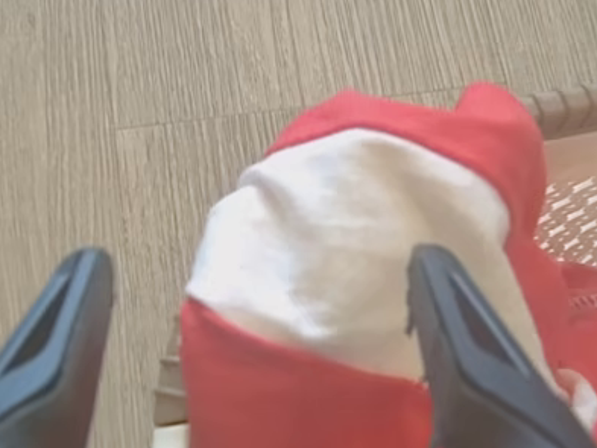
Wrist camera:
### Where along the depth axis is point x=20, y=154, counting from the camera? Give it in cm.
32.7 cm.

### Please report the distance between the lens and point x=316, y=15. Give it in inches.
13.9 in.

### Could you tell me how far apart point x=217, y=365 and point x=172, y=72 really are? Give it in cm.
24.6 cm.

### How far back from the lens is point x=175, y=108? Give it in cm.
33.7 cm.

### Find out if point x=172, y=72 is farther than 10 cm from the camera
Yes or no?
Yes.

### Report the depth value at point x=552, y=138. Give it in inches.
7.3 in.

